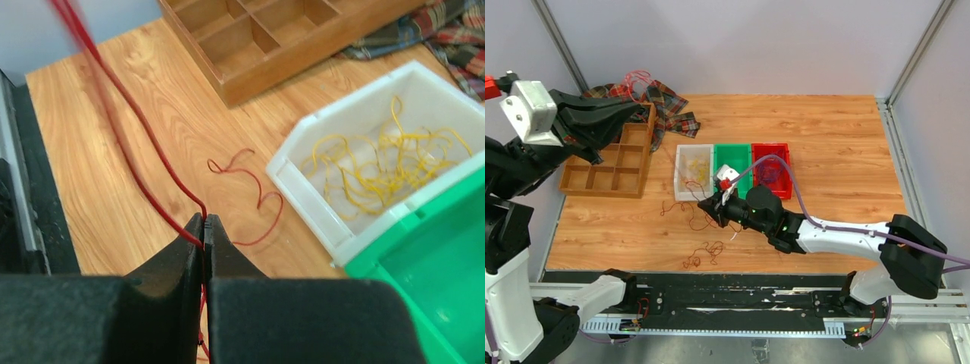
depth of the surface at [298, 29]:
18.4 inches
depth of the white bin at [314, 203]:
11.9 inches
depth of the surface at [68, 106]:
17.6 inches
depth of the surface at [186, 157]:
15.3 inches
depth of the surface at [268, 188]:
14.2 inches
